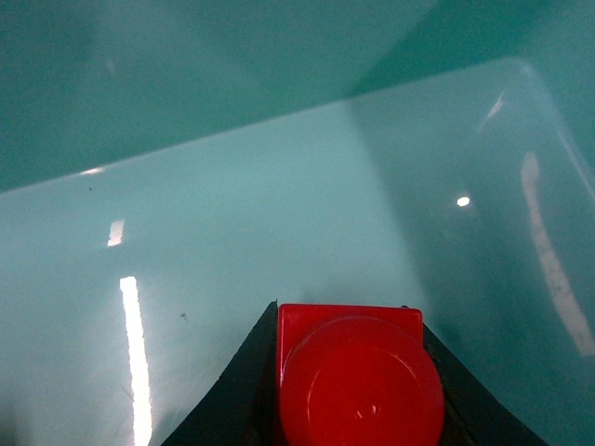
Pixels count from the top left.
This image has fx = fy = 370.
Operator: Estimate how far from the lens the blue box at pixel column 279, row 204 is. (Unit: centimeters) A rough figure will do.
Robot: Approximately 14 centimeters
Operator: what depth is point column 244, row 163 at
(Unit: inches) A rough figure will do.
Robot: Approximately 6 inches
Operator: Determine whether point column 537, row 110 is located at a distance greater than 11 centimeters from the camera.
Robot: Yes
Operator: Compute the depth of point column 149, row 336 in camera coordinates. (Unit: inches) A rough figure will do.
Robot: Approximately 5 inches
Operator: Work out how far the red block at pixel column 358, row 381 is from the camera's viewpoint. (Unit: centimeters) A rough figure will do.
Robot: Approximately 7 centimeters
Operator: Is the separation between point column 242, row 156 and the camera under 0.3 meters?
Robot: Yes
